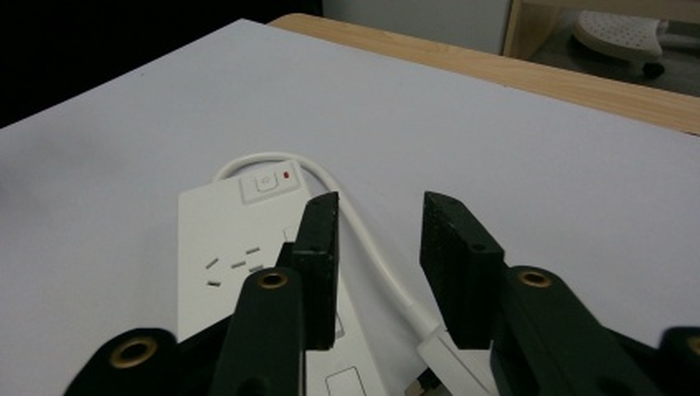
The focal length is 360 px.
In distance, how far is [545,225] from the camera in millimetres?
220

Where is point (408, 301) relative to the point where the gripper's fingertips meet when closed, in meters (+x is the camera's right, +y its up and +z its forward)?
(0.020, -0.041, 0.060)

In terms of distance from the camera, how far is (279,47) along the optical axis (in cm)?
44.7

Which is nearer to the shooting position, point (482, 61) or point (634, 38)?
point (482, 61)

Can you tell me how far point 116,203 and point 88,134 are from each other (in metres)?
0.127

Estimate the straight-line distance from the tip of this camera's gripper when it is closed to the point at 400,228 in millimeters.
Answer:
120

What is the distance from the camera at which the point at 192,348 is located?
64mm

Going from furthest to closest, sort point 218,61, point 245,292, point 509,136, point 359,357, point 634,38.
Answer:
point 634,38 → point 218,61 → point 509,136 → point 359,357 → point 245,292

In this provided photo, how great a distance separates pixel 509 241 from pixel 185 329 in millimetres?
183

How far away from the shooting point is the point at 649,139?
0.261 m

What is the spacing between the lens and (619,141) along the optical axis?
0.264 meters

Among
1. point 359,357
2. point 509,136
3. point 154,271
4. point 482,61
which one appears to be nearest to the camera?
point 359,357

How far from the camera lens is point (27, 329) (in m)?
0.208

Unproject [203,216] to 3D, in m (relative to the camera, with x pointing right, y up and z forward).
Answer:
(-0.090, -0.011, 0.222)

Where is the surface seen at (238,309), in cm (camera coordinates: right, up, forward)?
(-1.9, -1.9, 6.3)

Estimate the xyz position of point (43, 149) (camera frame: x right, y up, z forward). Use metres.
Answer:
(-0.293, 0.048, 0.341)

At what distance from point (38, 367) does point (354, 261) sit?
17.9 centimetres

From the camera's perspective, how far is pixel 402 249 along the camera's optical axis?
0.218 metres

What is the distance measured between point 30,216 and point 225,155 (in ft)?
0.504

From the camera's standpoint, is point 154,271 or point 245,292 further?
point 154,271

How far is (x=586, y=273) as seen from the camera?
0.195m

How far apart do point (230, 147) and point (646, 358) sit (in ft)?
0.986

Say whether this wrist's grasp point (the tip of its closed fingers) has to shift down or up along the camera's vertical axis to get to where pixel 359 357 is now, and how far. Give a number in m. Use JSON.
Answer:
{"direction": "down", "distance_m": 0.059}

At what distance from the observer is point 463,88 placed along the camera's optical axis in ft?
1.099

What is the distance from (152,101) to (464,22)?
1.209 meters

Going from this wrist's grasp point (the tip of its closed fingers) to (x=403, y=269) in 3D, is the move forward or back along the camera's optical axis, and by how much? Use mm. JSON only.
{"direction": "forward", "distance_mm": 96}

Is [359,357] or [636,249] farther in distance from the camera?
[636,249]
